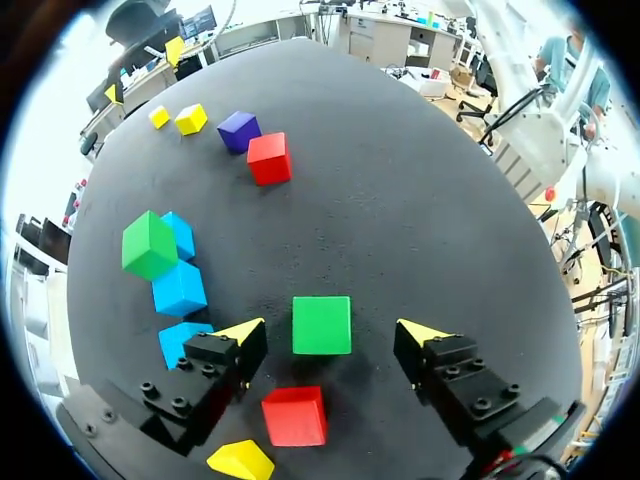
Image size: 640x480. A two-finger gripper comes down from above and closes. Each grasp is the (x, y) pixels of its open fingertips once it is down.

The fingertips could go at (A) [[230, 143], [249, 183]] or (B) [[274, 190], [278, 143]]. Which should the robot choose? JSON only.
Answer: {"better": "B", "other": "finger_hits_object"}

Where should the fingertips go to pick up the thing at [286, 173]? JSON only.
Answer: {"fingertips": [[243, 171], [302, 159]]}

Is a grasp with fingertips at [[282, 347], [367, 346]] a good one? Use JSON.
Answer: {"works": true}

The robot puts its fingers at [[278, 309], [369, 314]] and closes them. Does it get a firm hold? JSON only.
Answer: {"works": true}

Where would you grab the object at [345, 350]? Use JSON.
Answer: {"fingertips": [[281, 325], [365, 325]]}

